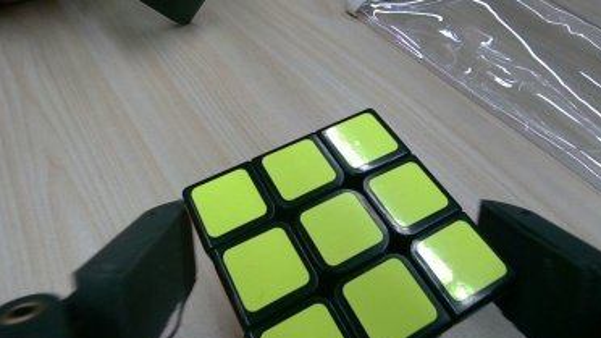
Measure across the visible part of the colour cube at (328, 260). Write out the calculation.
True span ~ 5.4 cm
Opposite edges: (234, 303), (456, 203)
Span in pixels = sqrt((456 - 234)**2 + (303 - 203)**2) = 243 px
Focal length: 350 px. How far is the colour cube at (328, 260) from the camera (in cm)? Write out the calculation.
Depth = focal length * true span / span in pixels = 350 * 5.4 / 243 = 7.8 cm
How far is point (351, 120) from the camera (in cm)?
9.4
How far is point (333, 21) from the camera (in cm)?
21.2
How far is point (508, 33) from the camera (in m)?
0.21
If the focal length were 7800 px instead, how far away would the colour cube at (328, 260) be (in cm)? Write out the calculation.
Depth = focal length * true span / span in pixels = 7800 * 5.4 / 243 = 173.3 cm
